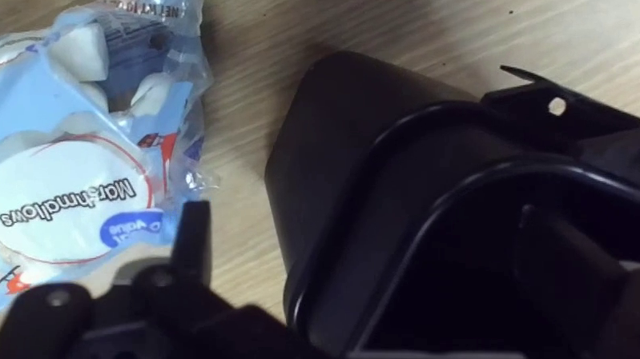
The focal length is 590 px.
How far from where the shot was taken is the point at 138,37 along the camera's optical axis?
1.027 feet

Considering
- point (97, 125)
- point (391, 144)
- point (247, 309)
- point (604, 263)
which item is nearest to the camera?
point (247, 309)

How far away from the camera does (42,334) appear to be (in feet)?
0.310

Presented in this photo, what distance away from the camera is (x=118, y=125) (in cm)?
26.1

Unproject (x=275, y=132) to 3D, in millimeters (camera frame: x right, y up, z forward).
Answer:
(-28, 30, 365)

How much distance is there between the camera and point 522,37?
1.241ft

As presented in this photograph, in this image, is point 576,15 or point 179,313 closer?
point 179,313

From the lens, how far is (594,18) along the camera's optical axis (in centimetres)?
38.4

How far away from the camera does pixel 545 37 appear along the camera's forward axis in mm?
381

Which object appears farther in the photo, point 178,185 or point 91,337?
point 178,185

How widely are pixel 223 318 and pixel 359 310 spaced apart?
0.084 m

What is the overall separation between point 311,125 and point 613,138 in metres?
0.132

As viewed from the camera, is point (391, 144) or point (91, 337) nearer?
point (91, 337)

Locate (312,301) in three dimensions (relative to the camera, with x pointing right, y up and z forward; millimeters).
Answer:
(-3, -42, 204)

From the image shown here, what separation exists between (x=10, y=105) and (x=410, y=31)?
229 millimetres

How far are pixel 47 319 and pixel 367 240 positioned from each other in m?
0.108

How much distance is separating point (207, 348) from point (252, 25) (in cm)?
27.3

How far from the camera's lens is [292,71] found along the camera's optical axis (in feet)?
1.158

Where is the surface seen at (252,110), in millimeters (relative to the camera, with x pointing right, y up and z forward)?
(-42, 42, 357)

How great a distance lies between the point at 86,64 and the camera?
293mm

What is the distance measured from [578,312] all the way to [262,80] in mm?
246

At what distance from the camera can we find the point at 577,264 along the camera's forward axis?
14.1cm

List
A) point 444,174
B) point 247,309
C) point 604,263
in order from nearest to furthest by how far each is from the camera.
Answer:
point 247,309 < point 604,263 < point 444,174
